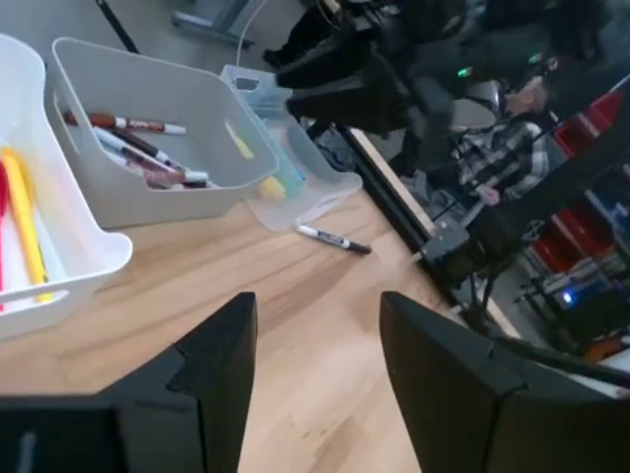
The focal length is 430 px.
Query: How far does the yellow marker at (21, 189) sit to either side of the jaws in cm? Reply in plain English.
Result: Maybe 20.1 cm left.
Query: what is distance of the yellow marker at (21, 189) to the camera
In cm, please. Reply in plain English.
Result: The yellow marker at (21, 189) sits about 30.6 cm away.
